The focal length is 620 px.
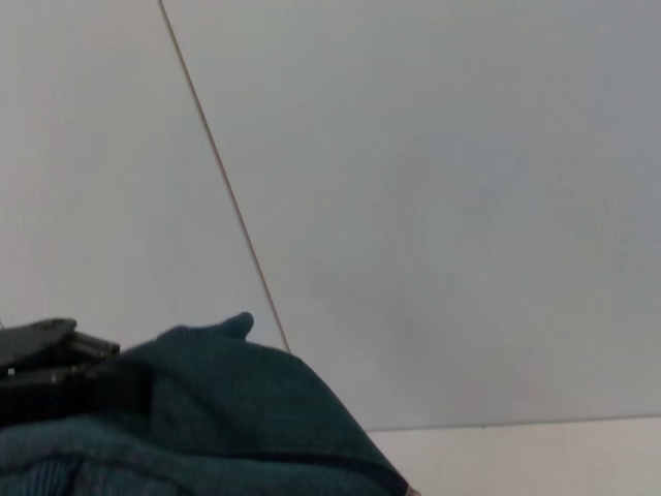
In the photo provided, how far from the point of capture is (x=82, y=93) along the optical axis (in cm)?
54.3

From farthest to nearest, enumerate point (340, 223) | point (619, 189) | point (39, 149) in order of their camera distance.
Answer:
point (39, 149) → point (340, 223) → point (619, 189)

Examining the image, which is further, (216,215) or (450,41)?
(216,215)

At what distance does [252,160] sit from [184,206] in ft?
0.28

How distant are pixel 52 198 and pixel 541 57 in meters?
0.46

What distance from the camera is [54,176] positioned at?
58.7 cm

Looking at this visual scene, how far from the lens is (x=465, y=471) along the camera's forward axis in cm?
43.2

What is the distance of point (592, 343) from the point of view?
404mm

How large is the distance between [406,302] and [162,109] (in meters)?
0.25

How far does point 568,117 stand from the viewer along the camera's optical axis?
1.220ft

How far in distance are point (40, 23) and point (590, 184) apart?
0.46 m

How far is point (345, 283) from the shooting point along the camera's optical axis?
0.48 meters

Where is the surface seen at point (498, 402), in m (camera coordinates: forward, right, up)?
(0.451, 0.115, -0.109)

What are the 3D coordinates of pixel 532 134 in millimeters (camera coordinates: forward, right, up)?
(385, 119, 71)

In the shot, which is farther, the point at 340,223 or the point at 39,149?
the point at 39,149

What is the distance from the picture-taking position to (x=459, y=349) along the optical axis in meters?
0.45

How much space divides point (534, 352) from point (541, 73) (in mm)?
182

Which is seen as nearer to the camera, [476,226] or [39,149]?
[476,226]

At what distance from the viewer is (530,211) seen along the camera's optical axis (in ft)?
1.31

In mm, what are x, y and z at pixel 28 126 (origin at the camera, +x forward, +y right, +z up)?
(582, -285, 114)

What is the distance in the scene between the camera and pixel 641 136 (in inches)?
13.89

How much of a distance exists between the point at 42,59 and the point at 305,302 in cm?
31.4

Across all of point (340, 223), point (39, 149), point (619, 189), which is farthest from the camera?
point (39, 149)
